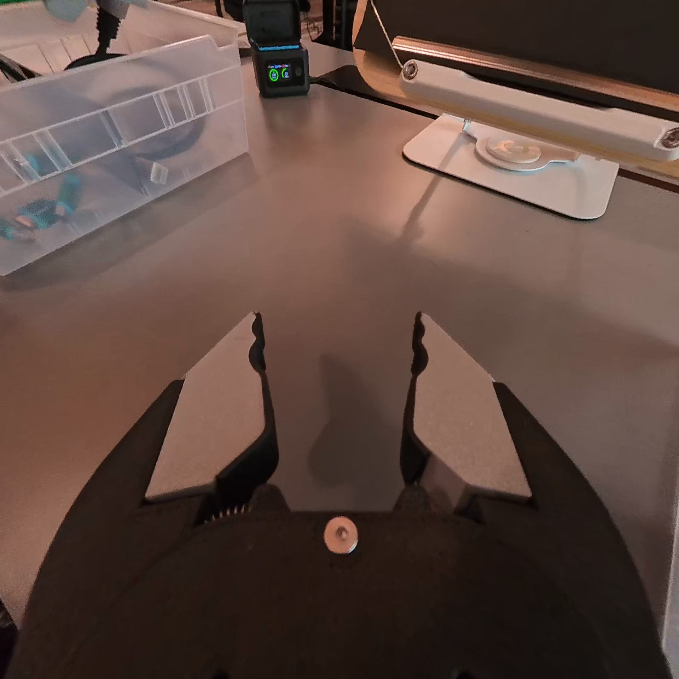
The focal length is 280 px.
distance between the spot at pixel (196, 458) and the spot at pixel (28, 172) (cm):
27.3
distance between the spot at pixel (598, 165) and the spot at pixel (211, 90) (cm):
43.3
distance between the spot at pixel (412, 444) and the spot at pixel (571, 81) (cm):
28.2
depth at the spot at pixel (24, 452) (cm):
15.8
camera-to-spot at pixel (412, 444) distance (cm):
7.2
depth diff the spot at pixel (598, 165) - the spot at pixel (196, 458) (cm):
27.0
